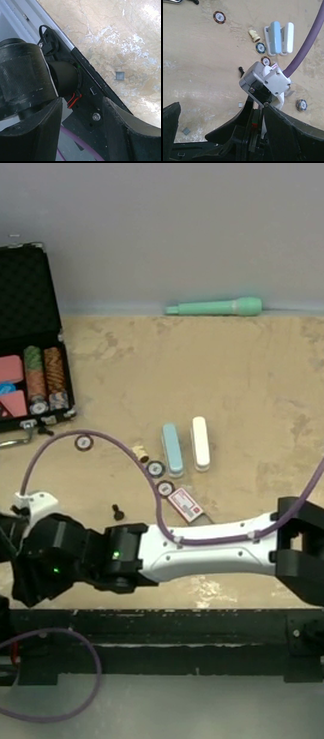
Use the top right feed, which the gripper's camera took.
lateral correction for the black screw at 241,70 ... Right.
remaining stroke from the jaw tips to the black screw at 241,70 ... 22 centimetres.
